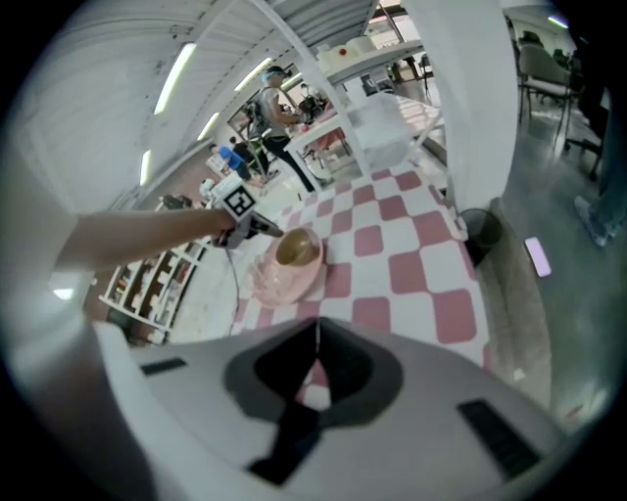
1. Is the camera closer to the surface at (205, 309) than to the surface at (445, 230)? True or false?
false
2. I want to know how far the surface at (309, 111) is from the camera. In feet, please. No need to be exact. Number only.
7
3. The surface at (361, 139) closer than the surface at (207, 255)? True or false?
true
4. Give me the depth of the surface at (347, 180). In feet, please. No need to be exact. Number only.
6
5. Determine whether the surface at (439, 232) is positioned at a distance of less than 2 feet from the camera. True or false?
true
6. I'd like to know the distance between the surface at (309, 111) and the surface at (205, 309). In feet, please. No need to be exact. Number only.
14
